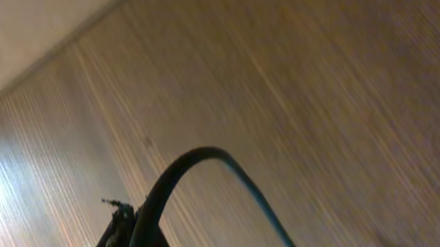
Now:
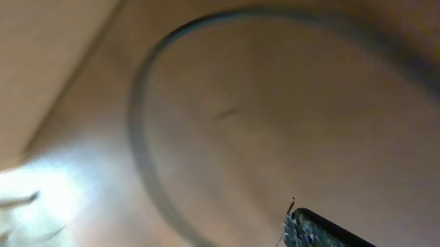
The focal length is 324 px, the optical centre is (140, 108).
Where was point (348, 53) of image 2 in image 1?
[229, 116]
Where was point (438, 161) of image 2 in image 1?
[270, 199]
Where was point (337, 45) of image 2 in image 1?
[224, 109]
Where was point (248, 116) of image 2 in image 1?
[155, 149]
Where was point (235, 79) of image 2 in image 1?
[151, 119]
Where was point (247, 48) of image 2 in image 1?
[164, 97]
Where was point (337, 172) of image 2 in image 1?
[209, 201]
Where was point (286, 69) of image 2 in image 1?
[188, 119]
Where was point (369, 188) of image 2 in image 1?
[228, 215]
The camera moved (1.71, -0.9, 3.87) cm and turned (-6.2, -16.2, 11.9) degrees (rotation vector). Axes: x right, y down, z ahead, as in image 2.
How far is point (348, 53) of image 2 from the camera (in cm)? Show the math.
Same point in image 1: (229, 116)
Lens distortion: small
With the camera's turn undone = (229, 116) rotated by (6.2, 16.2, -11.9) degrees = (335, 48)
Shift in x = 335 - 348 = -13 px
Pixels from centre = 335 - 140 = 195 px
Depth = (focal length * move right - pixels from centre * move ahead) / shift = (324 * 1.71 - 195 * 3.87) / (-13) = (554.04 - 754.65) / (-13) = -200.61 / (-13) = 15.4 cm
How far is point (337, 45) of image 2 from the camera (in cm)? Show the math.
Same point in image 1: (224, 109)
Lens distortion: small
With the camera's turn undone = (224, 109) rotated by (6.2, 16.2, -11.9) degrees = (328, 42)
Shift in x = 328 - 337 = -9 px, too small to triangulate
Estimated depth ≈ 14.8 cm
